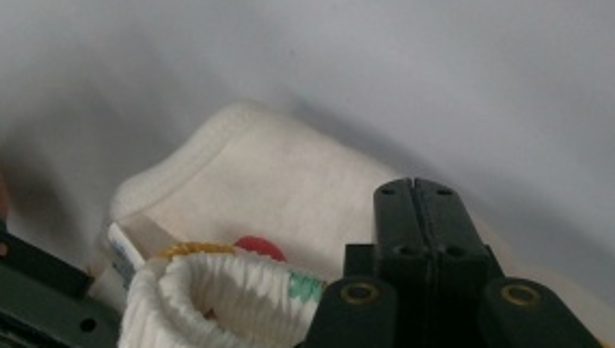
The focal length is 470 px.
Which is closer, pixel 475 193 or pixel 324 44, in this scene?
pixel 475 193

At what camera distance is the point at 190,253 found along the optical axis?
0.094 meters

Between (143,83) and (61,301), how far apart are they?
0.340 ft

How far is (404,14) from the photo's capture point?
0.494 ft

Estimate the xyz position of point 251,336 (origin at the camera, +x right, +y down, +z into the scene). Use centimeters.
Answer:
(-1.0, 3.1, 9.1)

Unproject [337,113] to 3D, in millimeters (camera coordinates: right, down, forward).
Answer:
(10, -19, 150)

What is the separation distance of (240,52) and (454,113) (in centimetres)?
8.3

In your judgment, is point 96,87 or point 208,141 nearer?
point 208,141

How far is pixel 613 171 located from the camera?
0.110 m

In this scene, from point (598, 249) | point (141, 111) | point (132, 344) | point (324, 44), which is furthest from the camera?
point (141, 111)

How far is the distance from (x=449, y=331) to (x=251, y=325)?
39mm

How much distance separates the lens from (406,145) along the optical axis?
0.135 meters

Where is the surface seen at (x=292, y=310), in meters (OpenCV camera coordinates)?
(-0.003, 0.026, 0.089)

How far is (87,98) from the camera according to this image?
0.202 meters

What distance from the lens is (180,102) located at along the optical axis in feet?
0.589

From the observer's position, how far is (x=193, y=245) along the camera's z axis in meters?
0.097

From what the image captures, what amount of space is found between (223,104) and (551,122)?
109 millimetres

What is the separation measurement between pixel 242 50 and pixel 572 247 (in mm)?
127

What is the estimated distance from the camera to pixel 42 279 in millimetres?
112

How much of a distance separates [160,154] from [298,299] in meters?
0.105

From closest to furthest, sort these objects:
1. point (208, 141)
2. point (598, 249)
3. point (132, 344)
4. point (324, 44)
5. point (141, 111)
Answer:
1. point (132, 344)
2. point (598, 249)
3. point (208, 141)
4. point (324, 44)
5. point (141, 111)

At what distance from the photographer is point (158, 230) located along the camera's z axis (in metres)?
0.113
